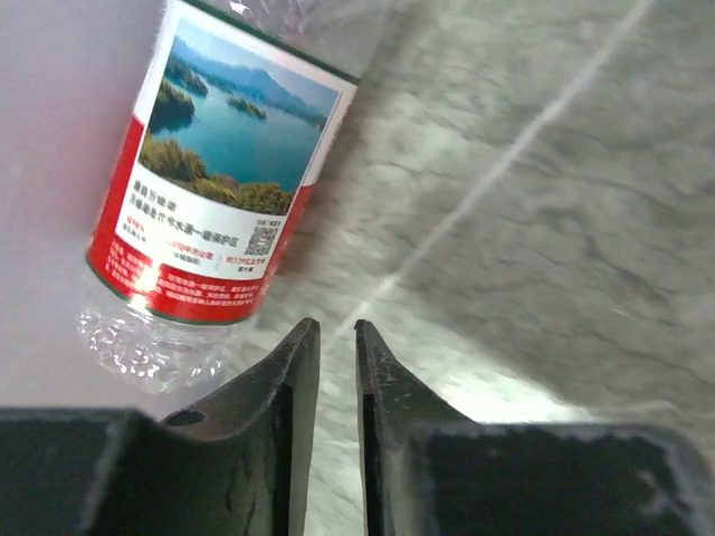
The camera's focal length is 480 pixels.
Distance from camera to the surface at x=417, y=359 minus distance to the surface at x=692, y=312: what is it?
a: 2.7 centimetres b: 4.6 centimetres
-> b
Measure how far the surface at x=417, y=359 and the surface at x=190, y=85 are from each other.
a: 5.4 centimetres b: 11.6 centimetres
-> b
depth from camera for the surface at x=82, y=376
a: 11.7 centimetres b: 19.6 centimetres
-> b
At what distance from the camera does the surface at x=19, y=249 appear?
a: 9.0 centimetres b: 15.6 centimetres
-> b
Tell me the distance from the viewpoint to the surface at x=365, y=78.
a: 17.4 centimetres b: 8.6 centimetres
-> a
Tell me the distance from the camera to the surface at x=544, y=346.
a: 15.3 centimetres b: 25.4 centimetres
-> a
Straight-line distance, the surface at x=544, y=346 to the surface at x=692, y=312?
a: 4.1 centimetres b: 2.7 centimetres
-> a
